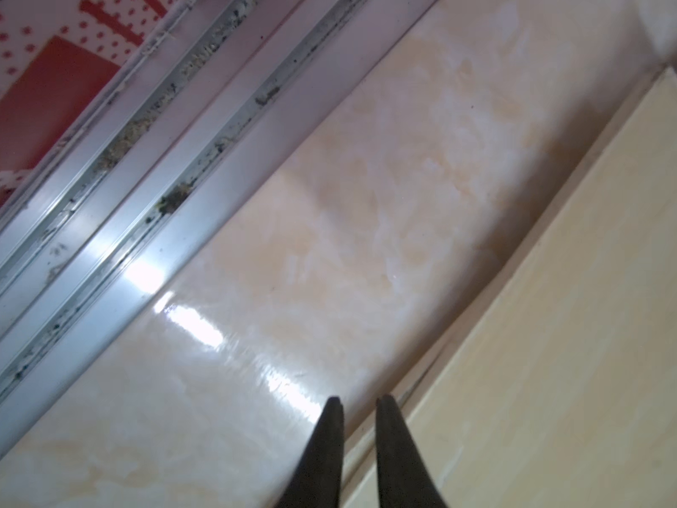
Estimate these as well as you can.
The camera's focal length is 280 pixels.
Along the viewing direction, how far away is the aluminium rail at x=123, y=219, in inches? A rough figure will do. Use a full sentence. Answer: The range from the camera to the aluminium rail at x=123, y=219 is 6in.
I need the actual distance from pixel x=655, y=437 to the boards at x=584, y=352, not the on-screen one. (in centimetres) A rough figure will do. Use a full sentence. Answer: Measured point to point, pixel x=655, y=437 and the boards at x=584, y=352 are 11cm apart.
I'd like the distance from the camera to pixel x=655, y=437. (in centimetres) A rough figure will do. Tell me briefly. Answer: Measured from the camera, pixel x=655, y=437 is 19cm away.
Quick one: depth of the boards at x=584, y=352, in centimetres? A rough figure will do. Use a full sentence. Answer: The z-distance from the camera to the boards at x=584, y=352 is 16cm.
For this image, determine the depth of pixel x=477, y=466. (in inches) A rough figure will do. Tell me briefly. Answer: Measured from the camera, pixel x=477, y=466 is 7in away.
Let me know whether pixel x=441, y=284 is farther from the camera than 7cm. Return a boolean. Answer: True
